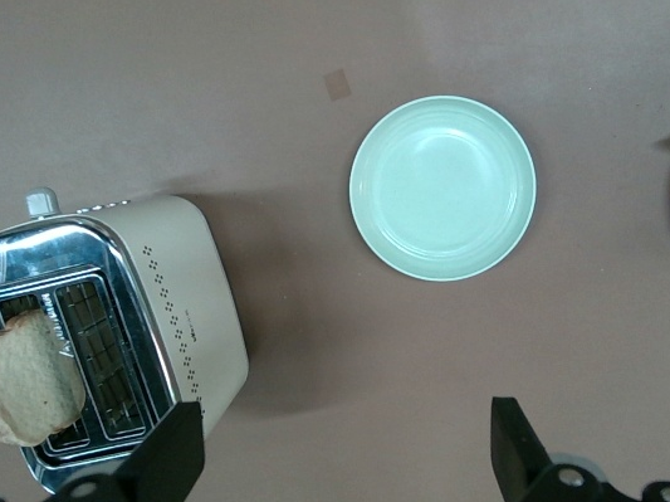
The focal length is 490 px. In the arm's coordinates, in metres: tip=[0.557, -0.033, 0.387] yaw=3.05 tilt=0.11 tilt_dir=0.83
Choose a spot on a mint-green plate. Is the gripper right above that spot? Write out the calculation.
Mint-green plate: pixel (443, 181)
Spot straight below the gripper: (395, 219)
Error right in the picture ≈ 0.053 m
Error up in the picture ≈ 0.041 m
Picture right, in the arm's axes = (cos(yaw), sin(yaw)) = (cos(3.05), sin(3.05)) = (-0.996, 0.091)
Picture up, in the arm's axes = (-sin(yaw), cos(yaw)) = (-0.091, -0.996)
Move = error right × picture right + error up × picture up = 0.053 × (-0.996, 0.091) + 0.041 × (-0.091, -0.996) = (-0.057, -0.036) m
New position = tip + move = (0.557, -0.033) + (-0.057, -0.036) = (0.500, -0.069) m
Length of the move = √((-0.057)² + (-0.036)²) = 0.067 m
Lined up (within 0.02 m)? 0.067 ≥ 0.02, so no
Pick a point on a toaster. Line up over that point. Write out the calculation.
Toaster: pixel (127, 277)
Spot straight below the gripper: (395, 219)
Error right in the picture ≈ -0.210 m
Error up in the picture ≈ -0.016 m
Picture right, in the arm's axes = (cos(yaw), sin(yaw)) = (cos(3.05), sin(3.05)) = (-0.996, 0.091)
Picture up, in the arm's axes = (-sin(yaw), cos(yaw)) = (-0.091, -0.996)
Move = error right × picture right + error up × picture up = -0.210 × (-0.996, 0.091) + (-0.016) × (-0.091, -0.996) = (0.211, -0.003) m
New position = tip + move = (0.557, -0.033) + (0.211, -0.003) = (0.768, -0.036) m
Length of the move = √(0.211² + (-0.003)²) = 0.211 m
Lined up before the move (within 0.02 m)? 0.211 ≥ 0.02, so no
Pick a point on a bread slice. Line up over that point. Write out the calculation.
Bread slice: pixel (29, 386)
Spot straight below the gripper: (395, 219)
Error right in the picture ≈ -0.290 m
Error up in the picture ≈ -0.102 m
Picture right, in the arm's axes = (cos(yaw), sin(yaw)) = (cos(3.05), sin(3.05)) = (-0.996, 0.091)
Picture up, in the arm's axes = (-sin(yaw), cos(yaw)) = (-0.091, -0.996)
Move = error right × picture right + error up × picture up = -0.290 × (-0.996, 0.091) + (-0.102) × (-0.091, -0.996) = (0.298, 0.075) m
New position = tip + move = (0.557, -0.033) + (0.298, 0.075) = (0.855, 0.042) m
Length of the move = √(0.298² + 0.075²) = 0.307 m
Lined up before the move (within 0.02 m)? 0.307 ≥ 0.02, so no
